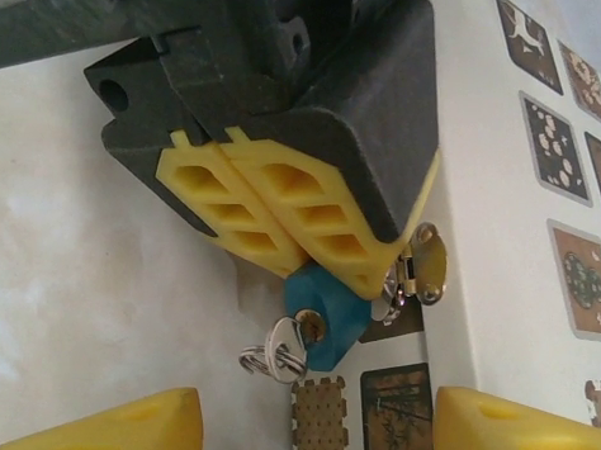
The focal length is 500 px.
Can you tell if the small thin grey metal key at (280, 355) is more than 80 mm away from the camera?
(1) No (2) Yes
-> 2
What depth does the camera see the point at (421, 254) at?
(1) 132 mm (2) 186 mm
-> 1
depth from camera for the point at (33, 188)
(1) 92 mm (2) 54 mm (3) 155 mm
-> 3
